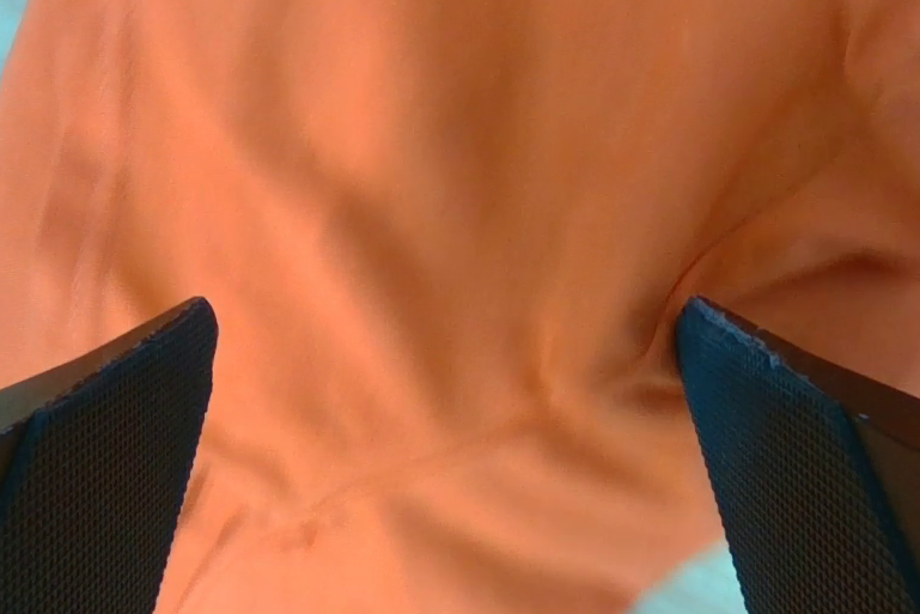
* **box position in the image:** Box not found
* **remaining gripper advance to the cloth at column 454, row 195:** 3.7 cm
